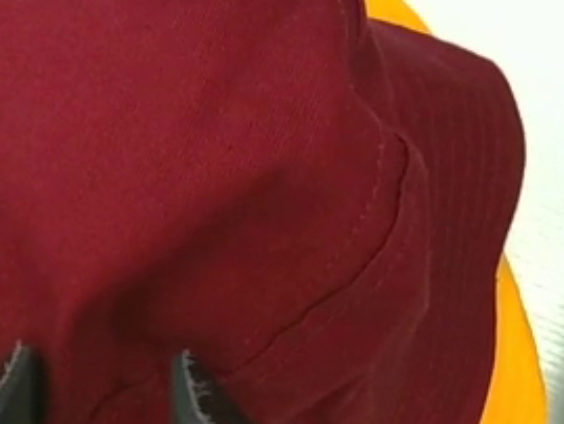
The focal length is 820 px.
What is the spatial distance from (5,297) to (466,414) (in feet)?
0.533

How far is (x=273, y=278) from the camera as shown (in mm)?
157

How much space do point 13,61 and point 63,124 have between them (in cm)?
1.7

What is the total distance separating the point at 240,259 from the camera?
0.153 m

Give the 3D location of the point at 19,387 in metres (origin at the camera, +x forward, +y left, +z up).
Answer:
(0.127, 0.042, -0.028)

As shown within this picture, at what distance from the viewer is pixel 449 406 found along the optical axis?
255mm

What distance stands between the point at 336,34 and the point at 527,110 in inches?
11.65

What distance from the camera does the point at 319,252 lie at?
0.159m

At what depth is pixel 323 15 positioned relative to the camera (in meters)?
0.155

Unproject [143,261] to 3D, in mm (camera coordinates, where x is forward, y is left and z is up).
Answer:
(142, 24, -9)

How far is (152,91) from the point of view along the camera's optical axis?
0.481ft

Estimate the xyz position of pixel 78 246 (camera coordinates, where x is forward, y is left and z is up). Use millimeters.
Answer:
(141, 36, -6)

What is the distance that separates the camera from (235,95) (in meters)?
0.148

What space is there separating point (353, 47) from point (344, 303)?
4.9cm

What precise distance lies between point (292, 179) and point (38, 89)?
50 millimetres

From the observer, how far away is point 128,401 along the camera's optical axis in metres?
0.154

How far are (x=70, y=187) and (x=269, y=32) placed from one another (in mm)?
45

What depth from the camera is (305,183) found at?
0.152 metres
